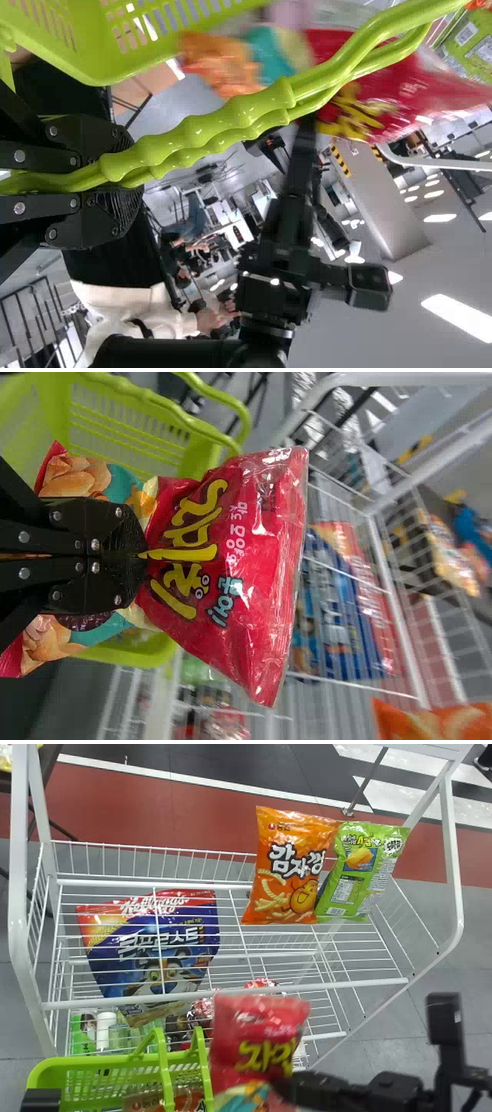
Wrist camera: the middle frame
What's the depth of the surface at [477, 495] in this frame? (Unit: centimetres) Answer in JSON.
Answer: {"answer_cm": 170.7}
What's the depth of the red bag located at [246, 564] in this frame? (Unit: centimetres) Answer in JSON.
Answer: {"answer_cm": 13.6}
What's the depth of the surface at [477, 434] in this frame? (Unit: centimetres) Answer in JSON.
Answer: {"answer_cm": 45.2}
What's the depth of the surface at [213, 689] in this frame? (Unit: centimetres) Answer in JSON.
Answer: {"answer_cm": 75.5}
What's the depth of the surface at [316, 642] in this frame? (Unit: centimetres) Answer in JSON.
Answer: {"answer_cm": 45.2}
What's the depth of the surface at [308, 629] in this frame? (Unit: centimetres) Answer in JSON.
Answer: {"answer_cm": 46.7}
